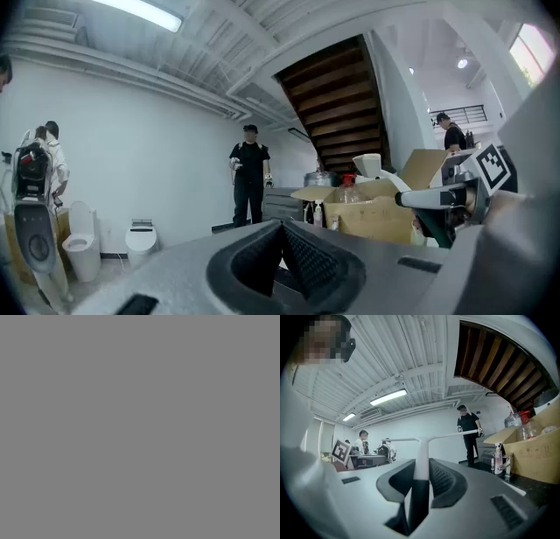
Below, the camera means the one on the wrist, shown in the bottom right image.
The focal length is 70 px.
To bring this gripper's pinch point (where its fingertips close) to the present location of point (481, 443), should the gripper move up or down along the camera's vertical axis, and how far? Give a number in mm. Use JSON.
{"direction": "down", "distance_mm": 223}

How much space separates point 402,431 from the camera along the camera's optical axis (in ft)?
9.016

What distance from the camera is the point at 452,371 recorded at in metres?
1.173

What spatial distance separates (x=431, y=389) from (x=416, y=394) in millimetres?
565

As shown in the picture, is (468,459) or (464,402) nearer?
(468,459)

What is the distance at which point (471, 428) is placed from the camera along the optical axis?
144.4 cm

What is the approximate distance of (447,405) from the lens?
2549 millimetres

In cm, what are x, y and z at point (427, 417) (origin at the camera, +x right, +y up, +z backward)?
(26.3, 34.4, -266.8)

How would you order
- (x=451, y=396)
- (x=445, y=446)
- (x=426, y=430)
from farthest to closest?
(x=426, y=430) > (x=445, y=446) > (x=451, y=396)

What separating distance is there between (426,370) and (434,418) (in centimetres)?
173.7

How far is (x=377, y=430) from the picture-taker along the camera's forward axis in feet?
9.912

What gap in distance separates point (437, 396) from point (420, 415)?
102.5 cm

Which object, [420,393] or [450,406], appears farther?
[450,406]

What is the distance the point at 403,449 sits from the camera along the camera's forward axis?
2540 millimetres

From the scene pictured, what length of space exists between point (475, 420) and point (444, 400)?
4.001ft

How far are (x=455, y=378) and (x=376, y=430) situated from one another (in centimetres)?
389.4

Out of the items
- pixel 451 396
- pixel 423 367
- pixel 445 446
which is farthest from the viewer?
pixel 445 446

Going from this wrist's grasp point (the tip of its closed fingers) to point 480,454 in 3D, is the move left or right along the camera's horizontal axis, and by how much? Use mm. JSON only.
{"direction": "right", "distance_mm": 1034}

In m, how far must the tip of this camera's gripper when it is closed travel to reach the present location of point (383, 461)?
0.188

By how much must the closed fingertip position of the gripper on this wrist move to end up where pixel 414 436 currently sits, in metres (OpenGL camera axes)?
(-0.277, -0.362, -2.477)

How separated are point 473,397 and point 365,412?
4.875 metres

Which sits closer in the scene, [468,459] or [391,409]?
[468,459]

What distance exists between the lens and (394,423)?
2908 millimetres

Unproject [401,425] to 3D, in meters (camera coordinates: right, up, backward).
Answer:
(-0.868, 0.023, -2.809)

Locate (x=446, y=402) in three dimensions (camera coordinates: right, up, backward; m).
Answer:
(0.936, 0.897, -2.323)

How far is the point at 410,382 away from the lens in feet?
5.531

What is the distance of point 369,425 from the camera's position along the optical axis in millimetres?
3110
